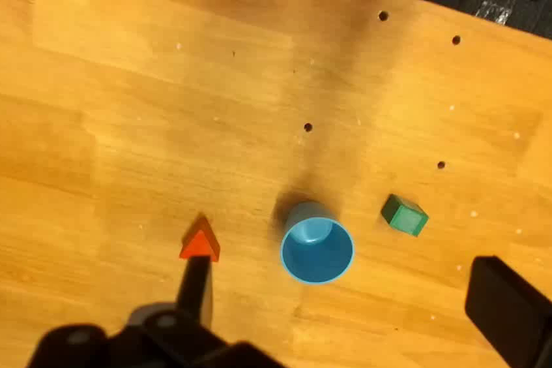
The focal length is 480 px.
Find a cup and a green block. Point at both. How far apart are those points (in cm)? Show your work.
Cup: pixel (319, 255), depth ≈ 59.5 cm
Green block: pixel (405, 216), depth ≈ 54.8 cm
Difference across the image ≈ 10.4 cm
Depth difference = 59.5 - 54.8 = 4.7 cm
Straight-line distance = √(difference across the image² + depth difference²) = √(10.4² + 4.7²) = 11.4 cm
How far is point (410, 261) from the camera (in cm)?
61.8
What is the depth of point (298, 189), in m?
0.585
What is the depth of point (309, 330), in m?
0.663
